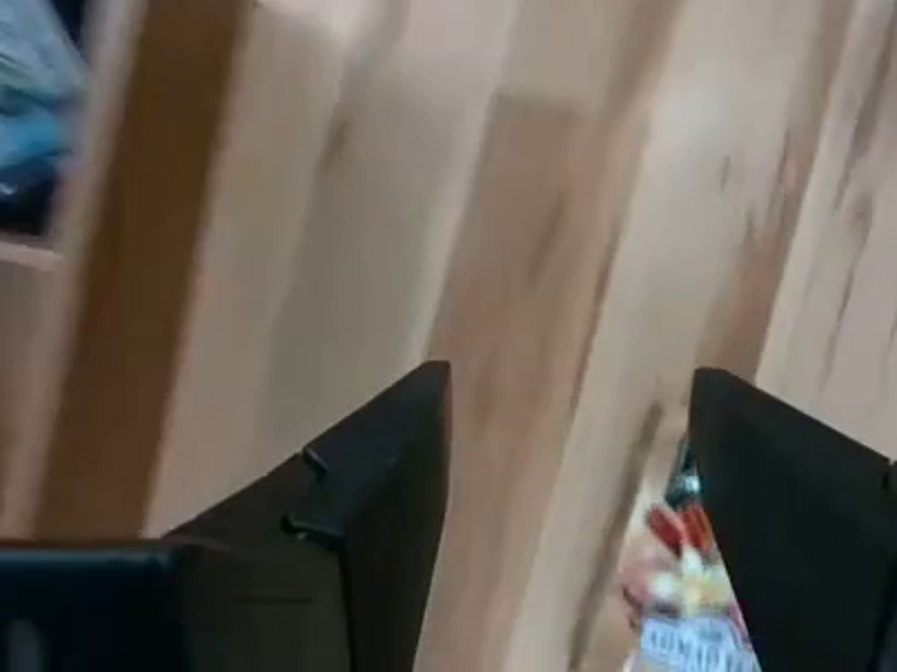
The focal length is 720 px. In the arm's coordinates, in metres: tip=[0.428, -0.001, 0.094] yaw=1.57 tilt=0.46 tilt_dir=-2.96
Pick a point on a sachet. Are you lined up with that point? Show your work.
Sachet: at (682, 588)
Going straight down, the gripper lands at: (590, 386)
Offset right in the picture ≈ 0.023 m
Offset up in the picture ≈ -0.052 m
Picture right, in the arm's axes = (cos(yaw), sin(yaw)) = (cos(1.57), sin(1.57)) = (0.001, 1.000)
Picture up, in the arm's axes = (-sin(yaw), cos(yaw)) = (-1.000, 0.001)
Move = offset right × picture right + offset up × picture up = 0.023 × (0.001, 1.000) + (-0.052) × (-1.000, 0.001) = (0.052, 0.023) m
New position = tip + move = (0.428, -0.001) + (0.052, 0.023) = (0.480, 0.022) m
Distance to move = √(0.052² + 0.023²) = 0.057 m
Lined up (within 0.02 m)? 0.057 ≥ 0.02, so no
